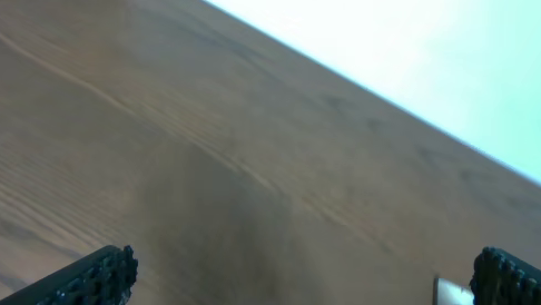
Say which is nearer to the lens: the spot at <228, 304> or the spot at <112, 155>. the spot at <228, 304>
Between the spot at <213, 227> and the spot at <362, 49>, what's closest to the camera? the spot at <213, 227>
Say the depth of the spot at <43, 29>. about 57.3 cm
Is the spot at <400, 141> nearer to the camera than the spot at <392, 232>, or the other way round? the spot at <392, 232>
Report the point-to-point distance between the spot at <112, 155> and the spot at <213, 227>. about 15.6 cm
